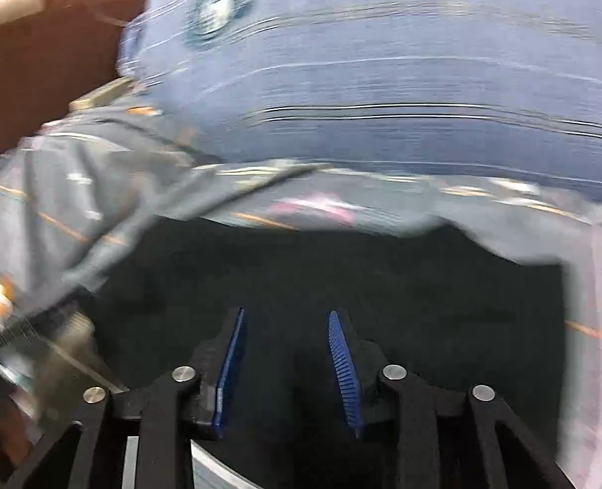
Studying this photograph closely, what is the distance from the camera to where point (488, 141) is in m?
0.358

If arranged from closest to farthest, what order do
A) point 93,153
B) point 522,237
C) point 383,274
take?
point 383,274
point 522,237
point 93,153

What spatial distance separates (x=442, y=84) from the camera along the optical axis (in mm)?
349

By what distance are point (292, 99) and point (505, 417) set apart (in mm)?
465

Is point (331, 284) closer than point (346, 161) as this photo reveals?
Yes

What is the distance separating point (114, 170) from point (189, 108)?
19.3cm

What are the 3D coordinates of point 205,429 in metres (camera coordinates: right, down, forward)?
(-0.023, 0.046, 0.063)

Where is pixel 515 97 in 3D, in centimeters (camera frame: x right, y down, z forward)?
(30.5, -20.2, 31.4)

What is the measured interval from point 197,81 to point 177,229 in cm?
35.6

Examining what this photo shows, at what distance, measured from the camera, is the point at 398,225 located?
0.955 feet

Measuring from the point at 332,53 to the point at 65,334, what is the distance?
0.489m

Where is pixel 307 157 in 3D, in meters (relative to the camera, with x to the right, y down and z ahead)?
(0.012, -0.138, 0.470)

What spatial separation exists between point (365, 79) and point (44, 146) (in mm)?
523

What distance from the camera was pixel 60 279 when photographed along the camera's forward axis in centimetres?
28.1

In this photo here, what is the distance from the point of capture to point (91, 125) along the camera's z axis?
409 millimetres

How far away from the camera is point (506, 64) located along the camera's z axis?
0.987ft

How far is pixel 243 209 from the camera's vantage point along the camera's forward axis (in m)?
0.363

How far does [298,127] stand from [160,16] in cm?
39.8

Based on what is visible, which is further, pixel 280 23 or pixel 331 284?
pixel 280 23

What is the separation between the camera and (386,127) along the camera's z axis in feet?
1.327

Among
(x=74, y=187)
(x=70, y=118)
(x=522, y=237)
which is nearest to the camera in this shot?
(x=522, y=237)

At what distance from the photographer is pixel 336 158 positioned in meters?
0.455

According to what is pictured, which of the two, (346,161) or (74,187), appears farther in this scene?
(346,161)
